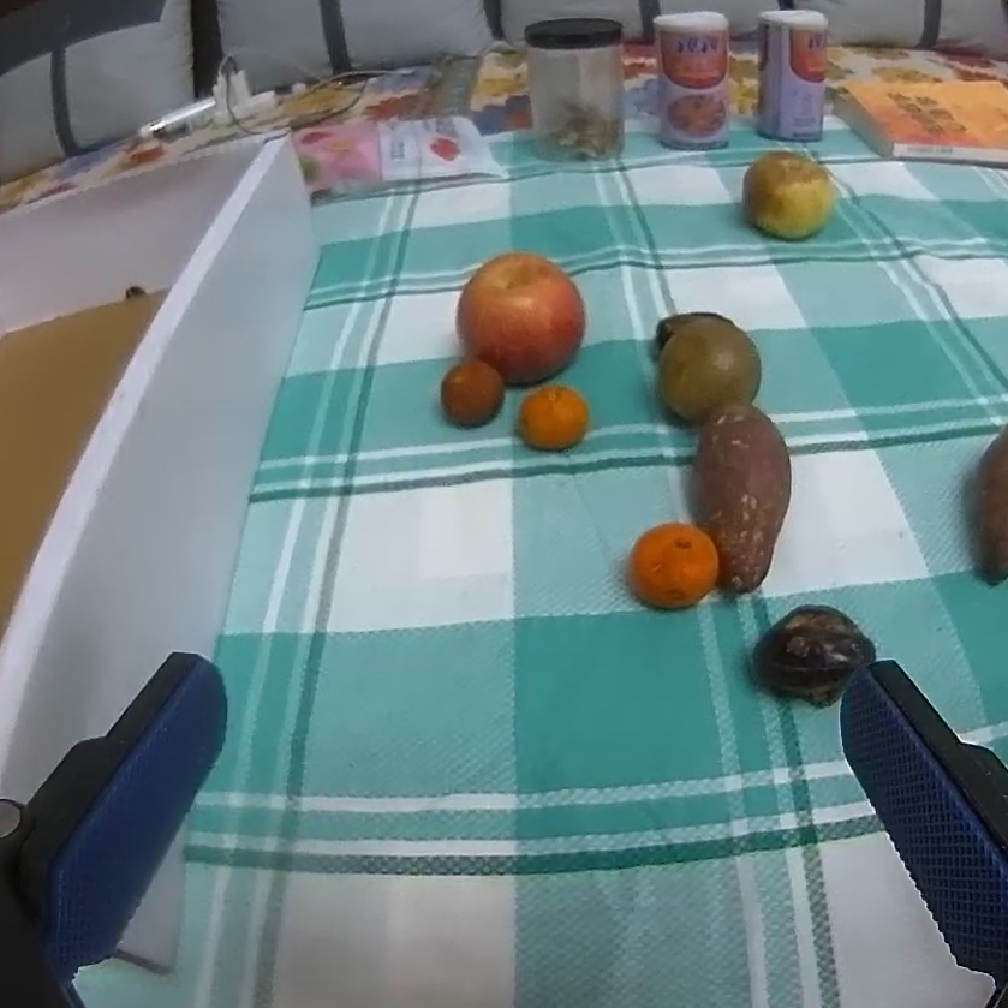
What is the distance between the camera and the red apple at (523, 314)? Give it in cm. About 35.4 centimetres.
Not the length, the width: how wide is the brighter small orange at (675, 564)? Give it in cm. About 3.3 centimetres.
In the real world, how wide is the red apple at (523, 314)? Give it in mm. About 64 millimetres.
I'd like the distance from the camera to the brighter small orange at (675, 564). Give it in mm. About 259 millimetres.
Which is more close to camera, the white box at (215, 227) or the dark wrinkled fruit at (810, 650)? The dark wrinkled fruit.
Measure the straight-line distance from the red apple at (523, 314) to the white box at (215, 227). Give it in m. About 0.168 metres.
